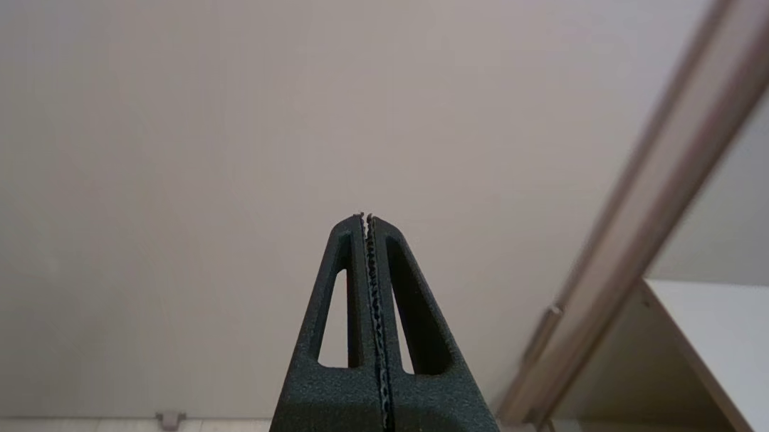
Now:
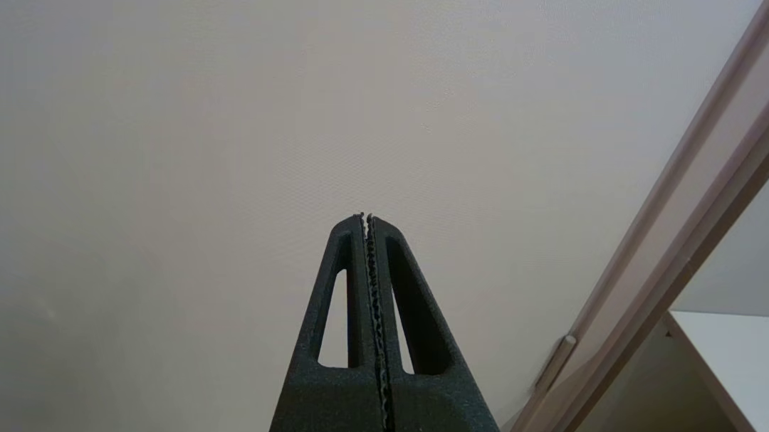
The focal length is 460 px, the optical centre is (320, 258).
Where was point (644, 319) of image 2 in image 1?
[623, 289]
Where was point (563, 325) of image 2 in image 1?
[547, 297]
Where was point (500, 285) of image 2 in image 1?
[488, 257]
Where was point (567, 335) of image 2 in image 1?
[552, 306]
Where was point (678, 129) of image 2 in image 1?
[647, 106]
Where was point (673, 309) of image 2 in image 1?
[650, 278]
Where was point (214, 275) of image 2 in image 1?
[221, 247]
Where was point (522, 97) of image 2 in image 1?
[503, 76]
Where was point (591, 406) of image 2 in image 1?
[577, 377]
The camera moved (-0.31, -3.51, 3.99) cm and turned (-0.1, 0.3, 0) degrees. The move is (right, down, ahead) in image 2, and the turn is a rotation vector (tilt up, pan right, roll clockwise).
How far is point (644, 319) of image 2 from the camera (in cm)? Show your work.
Match in image 1: (623, 289)
Lens distortion: small
Without the rotation = (623, 289) rotated by (0.1, -0.3, 0) degrees = (620, 288)
Parallax in y = 288 − 319 = -31 px
Pixels from centre = 288 − 258 = 30 px
Depth = (focal length × move down − pixels from centre × move ahead) ÷ parallax = (460 × (-3.51) − 30 × 3.99) ÷ (-31) = (-1614.6 − 119.7) ÷ (-31) = -1734.3 ÷ (-31) = 55.9 cm
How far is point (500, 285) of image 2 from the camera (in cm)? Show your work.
Match in image 1: (488, 257)
Lens distortion: small
Without the rotation = (488, 257) rotated by (0.1, -0.3, 0) degrees = (485, 256)
Parallax in y = 256 − 285 = -29 px
Pixels from centre = 256 − 258 = -2 px
Depth = (focal length × move down − pixels from centre × move ahead) ÷ parallax = (460 × (-3.51) − (-2) × 3.99) ÷ (-29) = (-1614.6 − (-7.98)) ÷ (-29) = -1606.62 ÷ (-29) = 55.4 cm
